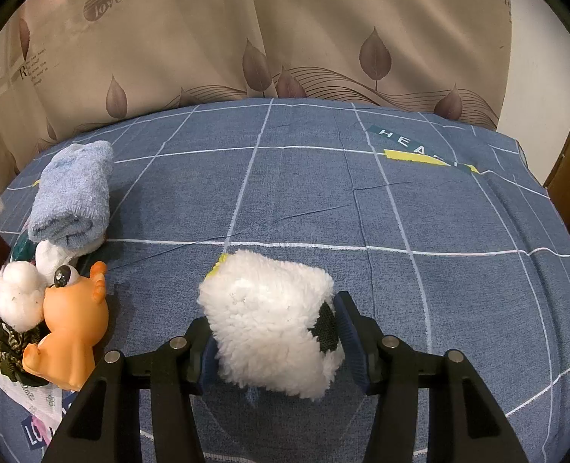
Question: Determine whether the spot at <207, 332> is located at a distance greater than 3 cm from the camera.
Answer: Yep.

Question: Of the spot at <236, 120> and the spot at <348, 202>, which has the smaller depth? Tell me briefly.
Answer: Should be the spot at <348, 202>.

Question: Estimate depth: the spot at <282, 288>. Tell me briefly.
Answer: Maybe 8.6 cm.

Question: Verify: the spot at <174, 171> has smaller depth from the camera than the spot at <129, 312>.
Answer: Nope.

